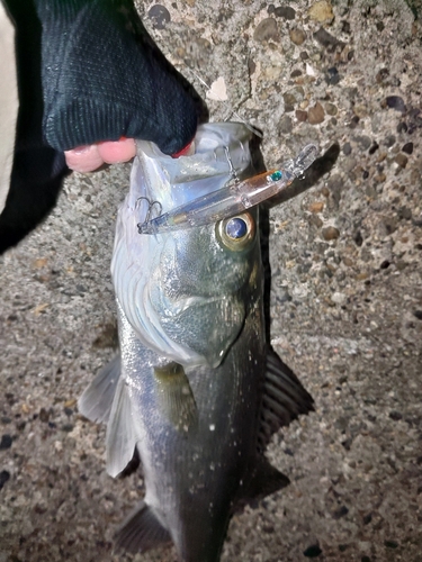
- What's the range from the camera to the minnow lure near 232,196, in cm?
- 34.9 cm
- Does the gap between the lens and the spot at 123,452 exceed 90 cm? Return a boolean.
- false
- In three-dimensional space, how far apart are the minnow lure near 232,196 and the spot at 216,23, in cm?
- 10.7 cm
